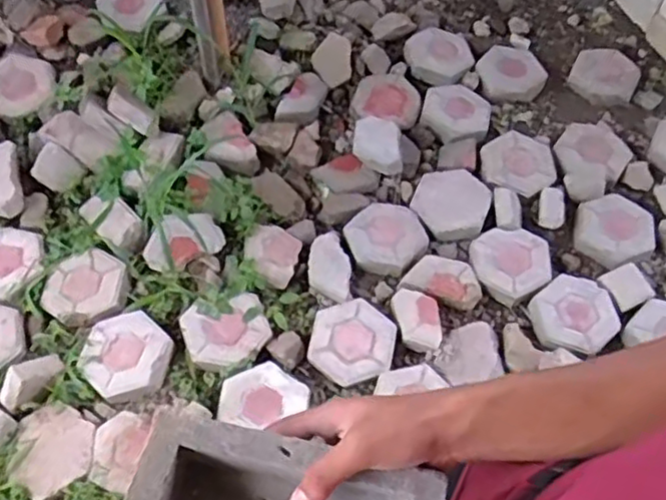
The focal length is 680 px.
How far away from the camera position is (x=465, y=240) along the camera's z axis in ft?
5.88

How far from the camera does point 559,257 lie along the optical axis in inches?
71.53

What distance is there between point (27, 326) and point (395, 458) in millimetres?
1450

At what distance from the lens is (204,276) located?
1.69 m

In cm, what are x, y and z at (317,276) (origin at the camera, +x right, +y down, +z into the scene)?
(-3.6, 6.6, 169.7)

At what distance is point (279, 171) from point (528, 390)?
1499 mm

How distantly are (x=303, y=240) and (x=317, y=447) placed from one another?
4.382 feet

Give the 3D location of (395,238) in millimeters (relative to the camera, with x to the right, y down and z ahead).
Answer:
(159, -26, 1719)

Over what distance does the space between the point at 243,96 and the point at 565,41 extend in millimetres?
1116

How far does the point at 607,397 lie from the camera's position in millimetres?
431

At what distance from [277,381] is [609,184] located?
1.10 metres

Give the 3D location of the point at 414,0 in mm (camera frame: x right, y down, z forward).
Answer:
(261, -790, 2185)

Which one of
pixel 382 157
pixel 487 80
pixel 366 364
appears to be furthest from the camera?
pixel 487 80

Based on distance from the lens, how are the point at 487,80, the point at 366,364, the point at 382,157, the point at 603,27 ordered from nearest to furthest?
1. the point at 366,364
2. the point at 382,157
3. the point at 487,80
4. the point at 603,27

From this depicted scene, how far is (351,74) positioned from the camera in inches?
80.15

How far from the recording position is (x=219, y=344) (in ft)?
5.27

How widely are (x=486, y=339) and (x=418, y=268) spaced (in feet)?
0.81

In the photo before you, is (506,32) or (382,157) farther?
(506,32)

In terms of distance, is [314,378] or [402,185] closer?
[314,378]

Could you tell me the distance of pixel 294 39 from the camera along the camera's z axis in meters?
2.07

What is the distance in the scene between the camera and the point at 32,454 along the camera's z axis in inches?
58.66

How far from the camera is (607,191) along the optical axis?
1903 mm

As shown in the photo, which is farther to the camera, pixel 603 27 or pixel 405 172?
pixel 603 27
